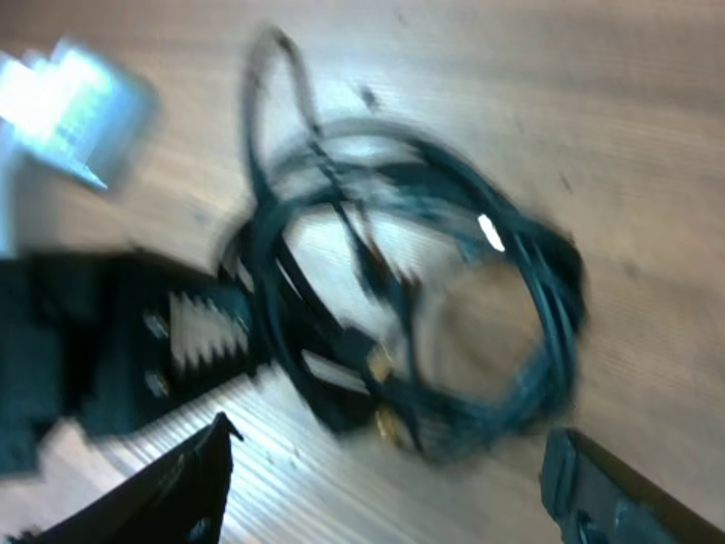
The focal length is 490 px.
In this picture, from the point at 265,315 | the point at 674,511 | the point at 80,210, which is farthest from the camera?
the point at 80,210

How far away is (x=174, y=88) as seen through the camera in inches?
18.26

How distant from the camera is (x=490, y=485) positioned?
11.53 inches

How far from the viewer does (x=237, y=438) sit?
38.5 cm

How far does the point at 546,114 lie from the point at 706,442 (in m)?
0.21

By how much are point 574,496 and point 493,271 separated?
234mm

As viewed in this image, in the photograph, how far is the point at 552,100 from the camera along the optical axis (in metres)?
0.30

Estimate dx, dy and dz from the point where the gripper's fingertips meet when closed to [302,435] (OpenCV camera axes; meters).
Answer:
(-0.048, 0.084, 0.263)

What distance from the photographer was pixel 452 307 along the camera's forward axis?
0.32 metres

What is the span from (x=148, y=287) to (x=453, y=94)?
247mm

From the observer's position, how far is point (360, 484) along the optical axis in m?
0.33

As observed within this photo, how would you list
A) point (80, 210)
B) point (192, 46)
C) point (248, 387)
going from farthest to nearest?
point (80, 210), point (192, 46), point (248, 387)

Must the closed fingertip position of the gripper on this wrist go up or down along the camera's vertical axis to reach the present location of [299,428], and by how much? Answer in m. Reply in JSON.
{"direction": "down", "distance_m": 0.079}

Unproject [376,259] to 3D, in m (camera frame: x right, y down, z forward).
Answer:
(0.011, -0.009, 0.346)

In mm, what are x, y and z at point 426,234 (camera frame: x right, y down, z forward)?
(44, -25, 330)

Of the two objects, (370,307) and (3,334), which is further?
(370,307)

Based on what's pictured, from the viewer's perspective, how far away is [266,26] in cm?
42.0

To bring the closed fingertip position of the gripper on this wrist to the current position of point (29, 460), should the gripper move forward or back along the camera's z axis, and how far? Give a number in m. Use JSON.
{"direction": "forward", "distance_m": 0.045}

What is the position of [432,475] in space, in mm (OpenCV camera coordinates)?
(45, 130, 310)

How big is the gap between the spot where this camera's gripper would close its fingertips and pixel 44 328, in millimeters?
111

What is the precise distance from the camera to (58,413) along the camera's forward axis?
0.15m

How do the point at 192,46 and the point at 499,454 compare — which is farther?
the point at 192,46

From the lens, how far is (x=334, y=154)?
1.223 ft

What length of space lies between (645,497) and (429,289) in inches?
10.32

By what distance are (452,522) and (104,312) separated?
0.797 feet

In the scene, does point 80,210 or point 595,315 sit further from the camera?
point 80,210

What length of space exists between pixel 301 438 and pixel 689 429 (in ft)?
0.81
